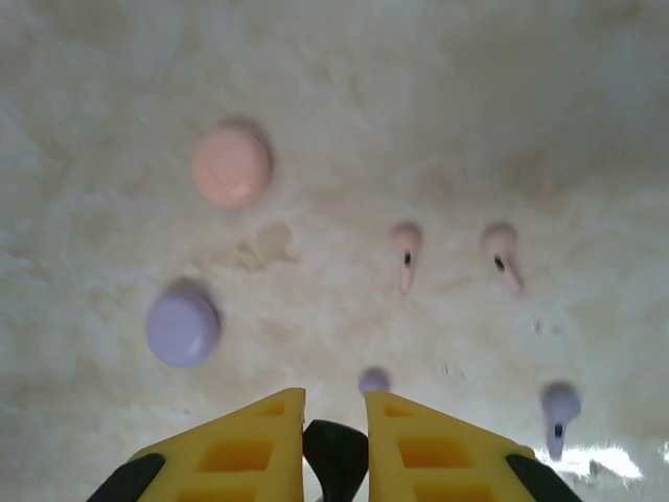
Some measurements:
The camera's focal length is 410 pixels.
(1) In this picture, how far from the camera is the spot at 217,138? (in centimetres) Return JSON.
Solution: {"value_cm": 24.6}
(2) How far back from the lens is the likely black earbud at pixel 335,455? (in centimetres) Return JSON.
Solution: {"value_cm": 9.1}
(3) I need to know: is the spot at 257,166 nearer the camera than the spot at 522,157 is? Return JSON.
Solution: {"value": false}
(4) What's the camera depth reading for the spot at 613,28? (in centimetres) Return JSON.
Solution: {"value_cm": 19.2}
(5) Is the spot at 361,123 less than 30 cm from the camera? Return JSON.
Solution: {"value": true}
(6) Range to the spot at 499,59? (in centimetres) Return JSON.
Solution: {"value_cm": 20.9}
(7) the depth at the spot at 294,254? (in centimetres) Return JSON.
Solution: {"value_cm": 24.9}
